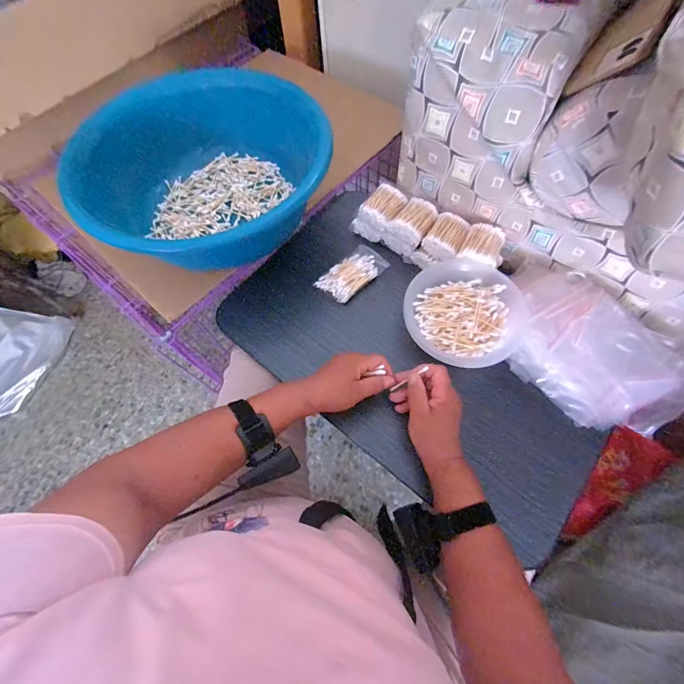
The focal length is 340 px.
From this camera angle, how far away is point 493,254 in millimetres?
522

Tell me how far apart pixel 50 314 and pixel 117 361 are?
32.3cm

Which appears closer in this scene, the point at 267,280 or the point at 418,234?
the point at 418,234

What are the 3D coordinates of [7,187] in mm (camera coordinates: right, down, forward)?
(-712, -328, 719)

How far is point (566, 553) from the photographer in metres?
0.697

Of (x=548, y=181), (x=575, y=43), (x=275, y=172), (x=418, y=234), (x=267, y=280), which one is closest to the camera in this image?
(x=575, y=43)

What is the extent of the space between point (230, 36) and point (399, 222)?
30.63 inches

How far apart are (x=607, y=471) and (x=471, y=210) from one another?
64.6cm

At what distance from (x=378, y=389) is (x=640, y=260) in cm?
30.5

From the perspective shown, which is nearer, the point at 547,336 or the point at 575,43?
the point at 575,43

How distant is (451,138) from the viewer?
471mm

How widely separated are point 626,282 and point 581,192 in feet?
0.528

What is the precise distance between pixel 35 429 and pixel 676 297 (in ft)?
5.026

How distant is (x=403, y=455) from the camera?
0.470 metres

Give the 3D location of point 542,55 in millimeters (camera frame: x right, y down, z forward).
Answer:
(210, -300, 354)

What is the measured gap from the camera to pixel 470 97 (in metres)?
0.404

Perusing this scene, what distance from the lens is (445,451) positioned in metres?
0.407

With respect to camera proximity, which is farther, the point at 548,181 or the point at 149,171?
the point at 149,171

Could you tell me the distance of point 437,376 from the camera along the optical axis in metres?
0.432

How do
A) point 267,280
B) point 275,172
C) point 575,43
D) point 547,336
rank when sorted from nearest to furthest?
point 575,43 → point 547,336 → point 267,280 → point 275,172

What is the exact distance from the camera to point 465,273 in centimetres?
53.2

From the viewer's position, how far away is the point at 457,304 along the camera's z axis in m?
0.508

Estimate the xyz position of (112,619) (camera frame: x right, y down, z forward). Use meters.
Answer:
(-0.121, 0.146, 0.177)
